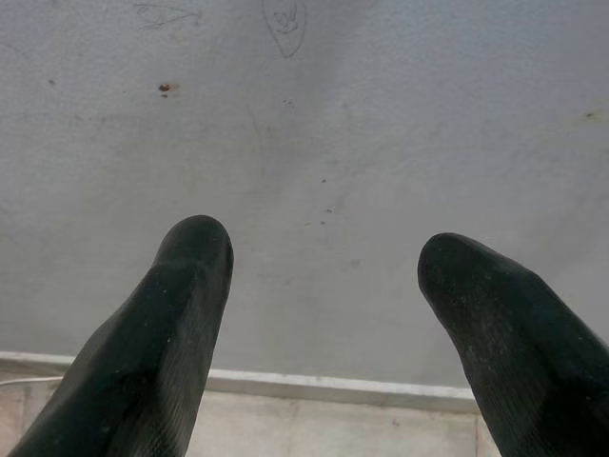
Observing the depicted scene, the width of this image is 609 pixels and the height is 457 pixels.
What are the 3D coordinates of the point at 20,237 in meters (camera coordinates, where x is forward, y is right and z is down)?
(0.477, -0.357, 0.011)

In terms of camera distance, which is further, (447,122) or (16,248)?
(16,248)

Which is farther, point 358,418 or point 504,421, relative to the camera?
point 358,418

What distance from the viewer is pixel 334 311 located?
54.5 centimetres

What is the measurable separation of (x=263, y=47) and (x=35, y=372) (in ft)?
2.774

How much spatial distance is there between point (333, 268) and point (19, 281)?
45.1 cm

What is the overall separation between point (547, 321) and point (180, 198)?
38.7cm

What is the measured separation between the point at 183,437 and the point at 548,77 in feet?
1.104

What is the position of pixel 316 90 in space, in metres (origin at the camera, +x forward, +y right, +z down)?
(0.310, 0.006, -0.110)

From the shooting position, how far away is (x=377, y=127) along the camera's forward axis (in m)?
0.332

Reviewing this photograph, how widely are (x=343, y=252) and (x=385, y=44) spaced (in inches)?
9.29

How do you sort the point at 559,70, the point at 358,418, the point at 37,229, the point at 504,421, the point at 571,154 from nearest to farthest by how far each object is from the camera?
the point at 504,421
the point at 559,70
the point at 571,154
the point at 37,229
the point at 358,418

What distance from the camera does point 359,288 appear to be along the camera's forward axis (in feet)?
1.635

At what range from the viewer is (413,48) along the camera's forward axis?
0.282 m

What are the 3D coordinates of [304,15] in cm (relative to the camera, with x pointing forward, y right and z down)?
(27.0, -0.3, -14.9)

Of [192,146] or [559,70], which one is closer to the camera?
[559,70]

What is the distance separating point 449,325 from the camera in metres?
0.090

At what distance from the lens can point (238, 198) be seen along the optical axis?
1.316 feet

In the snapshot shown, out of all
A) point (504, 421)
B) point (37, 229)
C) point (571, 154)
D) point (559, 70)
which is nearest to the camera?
point (504, 421)

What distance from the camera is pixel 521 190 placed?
37.0cm

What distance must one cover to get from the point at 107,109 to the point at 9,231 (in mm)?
254

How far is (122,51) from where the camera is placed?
0.976 ft

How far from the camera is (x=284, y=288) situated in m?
0.512
